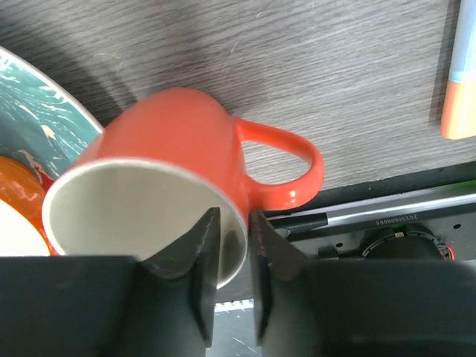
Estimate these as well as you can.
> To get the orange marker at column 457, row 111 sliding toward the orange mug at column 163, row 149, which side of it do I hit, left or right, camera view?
Right
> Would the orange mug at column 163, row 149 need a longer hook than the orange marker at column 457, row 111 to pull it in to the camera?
No
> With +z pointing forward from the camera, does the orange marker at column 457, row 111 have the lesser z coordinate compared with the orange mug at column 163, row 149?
No
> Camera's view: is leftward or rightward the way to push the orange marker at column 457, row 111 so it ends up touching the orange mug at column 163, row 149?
Leftward
